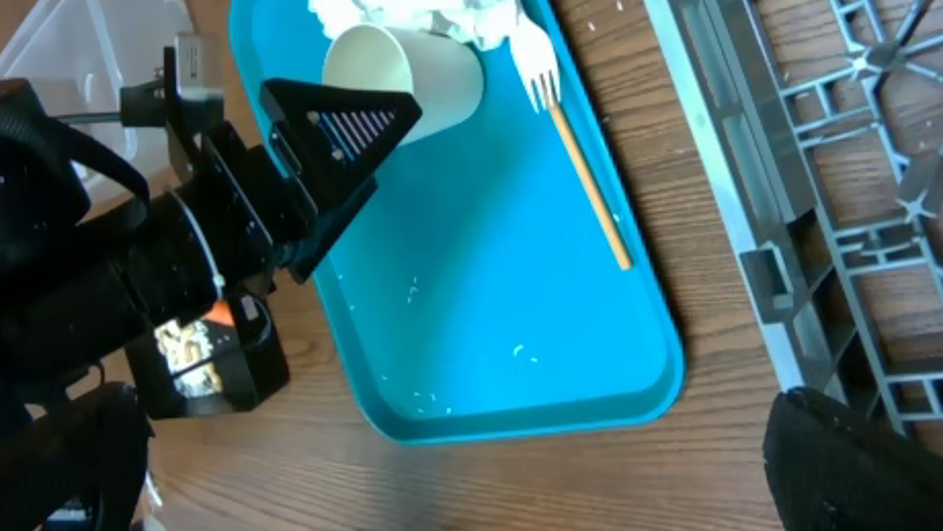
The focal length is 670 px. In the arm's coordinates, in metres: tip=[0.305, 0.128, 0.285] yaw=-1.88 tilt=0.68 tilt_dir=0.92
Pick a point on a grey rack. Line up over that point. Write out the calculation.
Grey rack: pixel (763, 189)
Going straight down, the gripper lands at: (822, 150)
Gap right in the picture ≈ -0.011 m
Gap up in the picture ≈ -0.009 m
Picture right, in the arm's axes = (cos(yaw), sin(yaw)) = (cos(-1.88), sin(-1.88)) = (-0.304, -0.953)
Picture up, in the arm's axes = (-sin(yaw), cos(yaw)) = (0.953, -0.304)
Move = gap right × picture right + gap up × picture up = -0.011 × (-0.304, -0.953) + (-0.009) × (0.953, -0.304) = (-0.005, 0.013) m
Goal = tip + move = (0.305, 0.128) + (-0.005, 0.013) = (0.300, 0.141) m
Distance to move = √((-0.005)² + 0.013²) = 0.014 m
Lined up already (within 0.02 m)? 0.014 < 0.02, so yes
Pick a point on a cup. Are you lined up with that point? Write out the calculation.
Cup: pixel (382, 58)
Going straight down, the gripper lands at: (822, 150)
Gap right in the picture ≈ -0.234 m
Gap up in the picture ≈ 0.039 m
Picture right, in the arm's axes = (cos(yaw), sin(yaw)) = (cos(-1.88), sin(-1.88)) = (-0.304, -0.953)
Picture up, in the arm's axes = (-sin(yaw), cos(yaw)) = (0.953, -0.304)
Move = gap right × picture right + gap up × picture up = -0.234 × (-0.304, -0.953) + 0.039 × (0.953, -0.304) = (0.108, 0.211) m
Goal = tip + move = (0.305, 0.128) + (0.108, 0.211) = (0.413, 0.339) m
Distance to move = √(0.108² + 0.211²) = 0.237 m
Lined up (within 0.02 m)? 0.237 ≥ 0.02, so no
